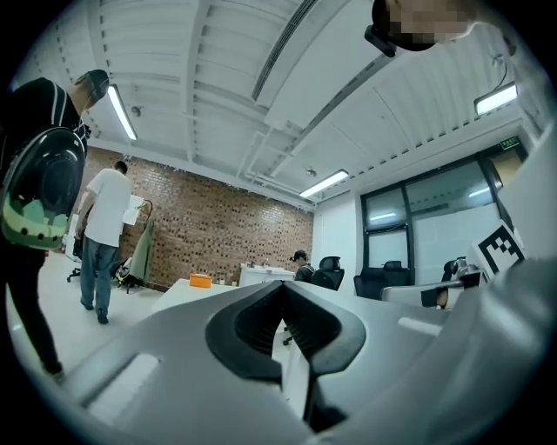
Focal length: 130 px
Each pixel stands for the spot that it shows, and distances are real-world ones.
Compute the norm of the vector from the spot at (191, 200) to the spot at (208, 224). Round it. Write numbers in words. sixty-one centimetres
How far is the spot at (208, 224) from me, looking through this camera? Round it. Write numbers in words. two hundred forty centimetres
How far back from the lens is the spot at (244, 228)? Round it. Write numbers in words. two hundred seventy-four centimetres
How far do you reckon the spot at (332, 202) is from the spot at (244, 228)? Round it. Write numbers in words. two hundred twenty-three centimetres
